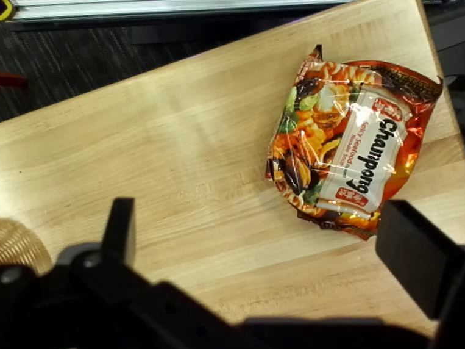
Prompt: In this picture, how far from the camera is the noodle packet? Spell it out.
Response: forty-one centimetres

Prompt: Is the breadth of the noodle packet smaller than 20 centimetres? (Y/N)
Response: Y

